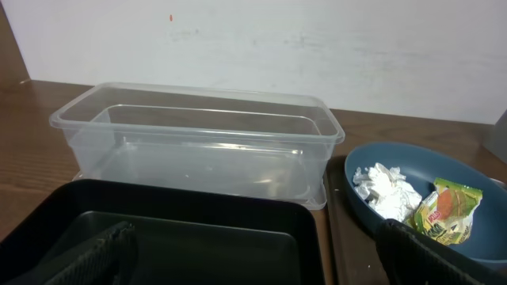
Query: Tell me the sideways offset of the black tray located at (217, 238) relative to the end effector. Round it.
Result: 0.04 metres left
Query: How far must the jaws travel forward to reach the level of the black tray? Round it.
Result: roughly 0.13 metres
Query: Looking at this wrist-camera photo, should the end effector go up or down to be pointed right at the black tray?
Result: down
